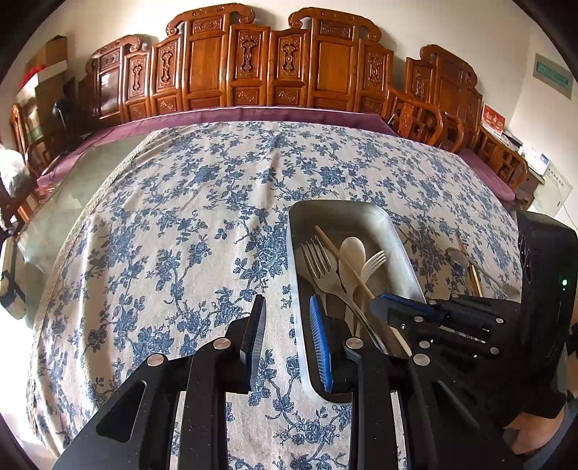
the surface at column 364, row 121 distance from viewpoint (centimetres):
95.1
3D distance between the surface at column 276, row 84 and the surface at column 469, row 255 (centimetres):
117.0
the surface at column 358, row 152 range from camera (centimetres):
46.9
